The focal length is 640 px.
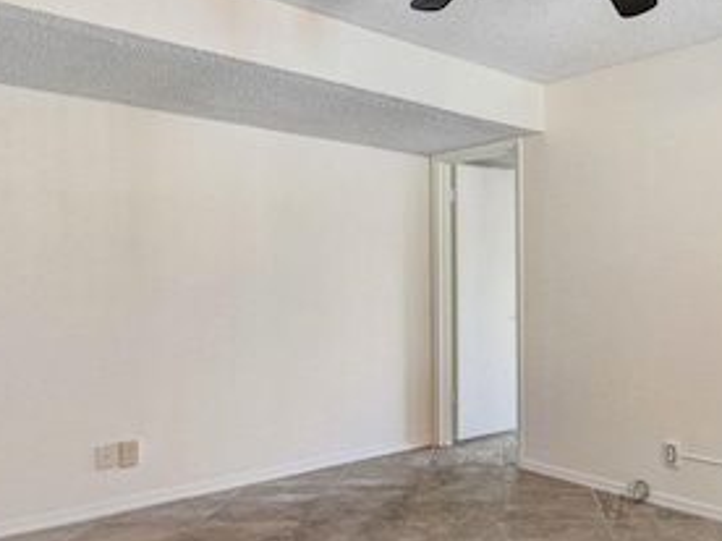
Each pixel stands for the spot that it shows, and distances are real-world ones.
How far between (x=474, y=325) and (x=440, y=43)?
226 cm

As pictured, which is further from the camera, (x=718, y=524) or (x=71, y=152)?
(x=71, y=152)

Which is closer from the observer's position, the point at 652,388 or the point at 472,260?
the point at 652,388

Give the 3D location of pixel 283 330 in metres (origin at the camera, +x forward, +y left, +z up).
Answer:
(4.32, 0.42, -0.39)

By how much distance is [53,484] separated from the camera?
365 centimetres

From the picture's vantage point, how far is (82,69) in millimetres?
3278

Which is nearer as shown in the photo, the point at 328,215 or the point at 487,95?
the point at 487,95

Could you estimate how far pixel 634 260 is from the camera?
3343 millimetres

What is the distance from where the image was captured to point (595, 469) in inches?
139

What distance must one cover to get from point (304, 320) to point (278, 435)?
744mm

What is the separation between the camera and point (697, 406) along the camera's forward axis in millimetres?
3008

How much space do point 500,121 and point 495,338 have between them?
191cm

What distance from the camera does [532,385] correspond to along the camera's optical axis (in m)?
3.98

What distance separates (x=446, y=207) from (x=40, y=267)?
251 cm

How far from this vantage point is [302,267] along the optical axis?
439 centimetres

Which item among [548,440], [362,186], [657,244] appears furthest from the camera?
[362,186]

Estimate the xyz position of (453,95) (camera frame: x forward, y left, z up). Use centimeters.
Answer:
(350, -55, 95)

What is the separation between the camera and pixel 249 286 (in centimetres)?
422

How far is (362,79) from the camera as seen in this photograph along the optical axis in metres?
3.21

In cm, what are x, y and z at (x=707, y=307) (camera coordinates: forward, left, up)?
(297, -178, -19)

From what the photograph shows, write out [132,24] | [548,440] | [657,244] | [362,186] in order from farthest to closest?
[362,186]
[548,440]
[657,244]
[132,24]

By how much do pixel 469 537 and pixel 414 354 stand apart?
1967 millimetres

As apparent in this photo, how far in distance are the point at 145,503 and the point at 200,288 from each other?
1.21 m
